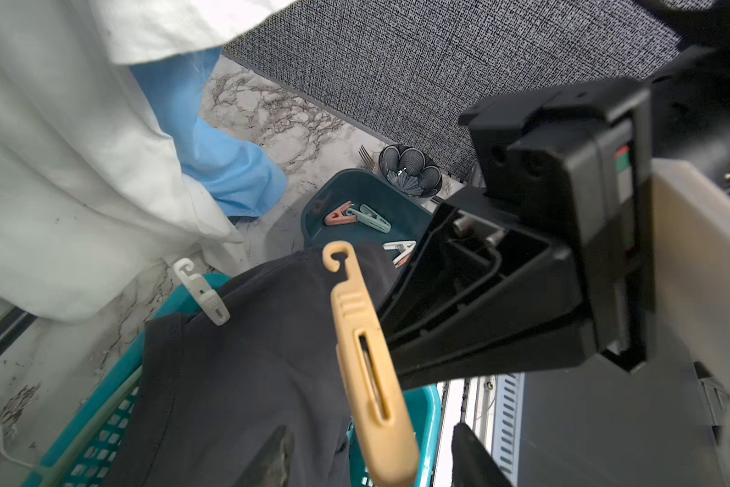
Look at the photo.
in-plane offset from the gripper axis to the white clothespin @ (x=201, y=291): 0.128 m left, 0.038 m down
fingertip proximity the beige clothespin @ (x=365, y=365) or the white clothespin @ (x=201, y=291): beige clothespin
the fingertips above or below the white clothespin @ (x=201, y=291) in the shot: below
